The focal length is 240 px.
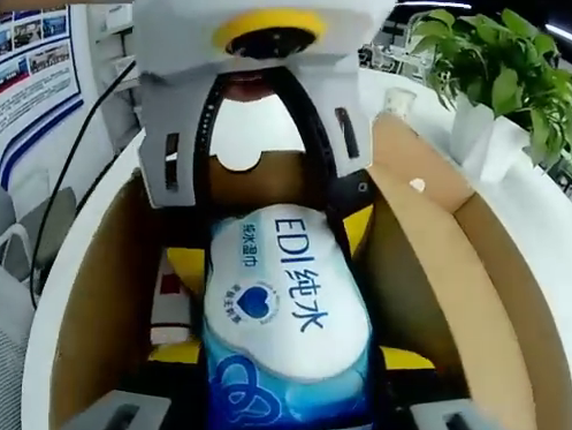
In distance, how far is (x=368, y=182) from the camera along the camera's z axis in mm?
126

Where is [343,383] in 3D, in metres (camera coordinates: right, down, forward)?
(0.024, 0.070, 0.082)

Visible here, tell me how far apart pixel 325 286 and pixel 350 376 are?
0.045 m

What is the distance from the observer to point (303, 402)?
0.077 metres

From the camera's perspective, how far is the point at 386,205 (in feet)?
0.395

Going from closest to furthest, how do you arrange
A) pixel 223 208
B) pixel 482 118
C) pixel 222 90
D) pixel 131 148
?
pixel 222 90 → pixel 223 208 → pixel 482 118 → pixel 131 148

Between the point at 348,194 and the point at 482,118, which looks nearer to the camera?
the point at 348,194

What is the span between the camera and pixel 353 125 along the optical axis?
108 mm

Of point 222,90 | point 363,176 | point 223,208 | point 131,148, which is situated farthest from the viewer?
point 131,148

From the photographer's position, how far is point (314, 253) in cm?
12.8

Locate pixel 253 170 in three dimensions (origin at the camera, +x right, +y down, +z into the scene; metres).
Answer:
(-0.021, -0.029, 0.155)

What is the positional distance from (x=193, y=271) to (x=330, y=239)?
7.9 cm

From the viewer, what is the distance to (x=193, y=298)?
0.139 m

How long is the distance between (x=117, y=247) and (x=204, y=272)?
5.5 centimetres

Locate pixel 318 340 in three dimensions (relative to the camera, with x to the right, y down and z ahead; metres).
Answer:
(0.013, 0.052, 0.090)

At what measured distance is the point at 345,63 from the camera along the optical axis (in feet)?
0.301

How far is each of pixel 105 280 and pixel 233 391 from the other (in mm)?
85

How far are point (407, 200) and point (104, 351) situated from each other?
0.199 meters

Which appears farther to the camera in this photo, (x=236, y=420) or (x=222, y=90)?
(x=222, y=90)

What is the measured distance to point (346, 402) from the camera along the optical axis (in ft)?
0.256

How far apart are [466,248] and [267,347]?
0.180 meters

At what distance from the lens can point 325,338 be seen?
9.1cm

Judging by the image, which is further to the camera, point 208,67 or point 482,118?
point 482,118
